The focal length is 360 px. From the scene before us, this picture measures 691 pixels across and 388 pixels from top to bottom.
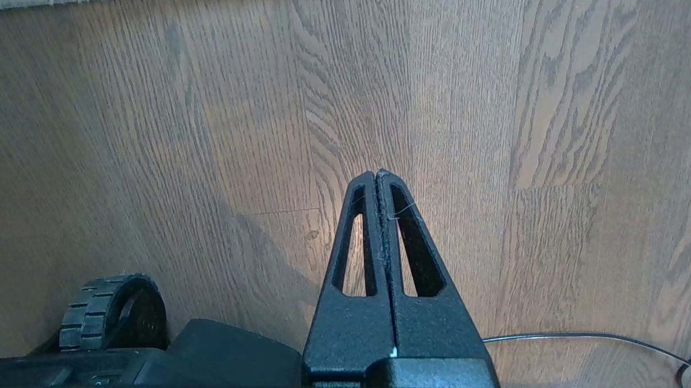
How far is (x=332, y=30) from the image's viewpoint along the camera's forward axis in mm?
397

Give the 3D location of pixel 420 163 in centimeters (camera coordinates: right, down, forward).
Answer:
(9.5, -3.7, 45.5)

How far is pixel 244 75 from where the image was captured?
41.6 cm

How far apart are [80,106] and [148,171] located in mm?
105

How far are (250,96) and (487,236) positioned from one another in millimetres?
361

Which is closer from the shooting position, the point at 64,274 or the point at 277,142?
the point at 277,142

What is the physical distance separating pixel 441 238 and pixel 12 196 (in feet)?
1.901

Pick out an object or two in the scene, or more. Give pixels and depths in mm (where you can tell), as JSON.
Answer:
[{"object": "thin cable", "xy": [574, 335]}, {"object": "wheel", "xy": [108, 314], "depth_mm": 425}]

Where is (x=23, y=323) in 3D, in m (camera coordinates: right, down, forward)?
(-0.508, 0.204, 0.564)

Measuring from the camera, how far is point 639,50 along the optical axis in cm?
40.5

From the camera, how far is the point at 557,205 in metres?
0.476

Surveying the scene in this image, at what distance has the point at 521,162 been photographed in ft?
1.484

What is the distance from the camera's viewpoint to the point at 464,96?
0.422 m

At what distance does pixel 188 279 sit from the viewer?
1.734 ft

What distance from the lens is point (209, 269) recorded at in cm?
52.2

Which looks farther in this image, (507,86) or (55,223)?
(55,223)

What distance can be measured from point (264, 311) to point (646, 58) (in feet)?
1.951

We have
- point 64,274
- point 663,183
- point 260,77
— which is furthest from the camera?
point 64,274
